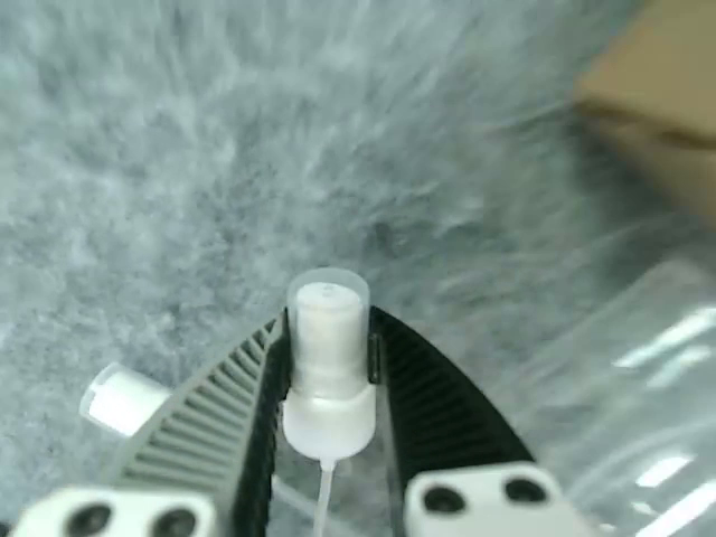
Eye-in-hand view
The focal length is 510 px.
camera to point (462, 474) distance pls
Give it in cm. 8.0
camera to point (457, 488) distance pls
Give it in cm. 7.8
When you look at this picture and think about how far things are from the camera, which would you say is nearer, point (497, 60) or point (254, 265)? point (497, 60)
